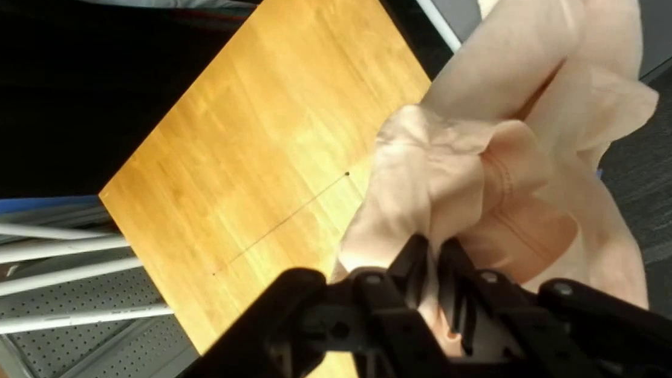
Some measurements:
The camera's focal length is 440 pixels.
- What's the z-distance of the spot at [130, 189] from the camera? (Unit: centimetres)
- It's 76.8cm away.
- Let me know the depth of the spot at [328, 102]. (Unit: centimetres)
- The camera is 53.2cm from the spot at [328, 102].
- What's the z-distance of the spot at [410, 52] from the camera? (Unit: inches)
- I'd say 18.5in.
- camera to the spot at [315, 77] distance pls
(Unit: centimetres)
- 53.3cm from the camera.
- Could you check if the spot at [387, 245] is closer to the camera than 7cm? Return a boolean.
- false
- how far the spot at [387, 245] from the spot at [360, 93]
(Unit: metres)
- Just about 0.368m.
